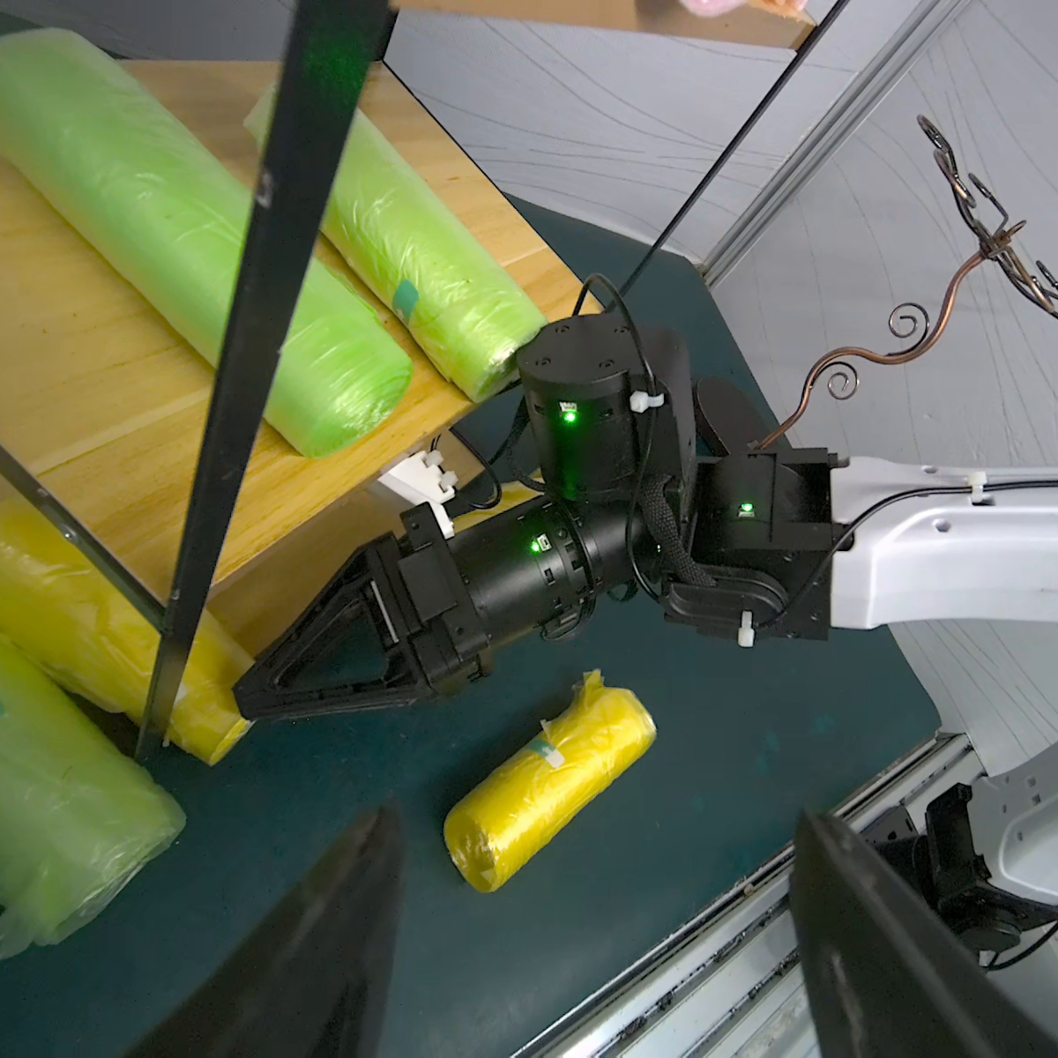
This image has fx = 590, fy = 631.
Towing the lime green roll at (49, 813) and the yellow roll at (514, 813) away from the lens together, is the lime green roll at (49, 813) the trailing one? yes
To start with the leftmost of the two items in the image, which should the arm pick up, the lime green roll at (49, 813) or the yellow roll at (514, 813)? the lime green roll
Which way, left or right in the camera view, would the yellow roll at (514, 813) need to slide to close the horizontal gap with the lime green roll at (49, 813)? left
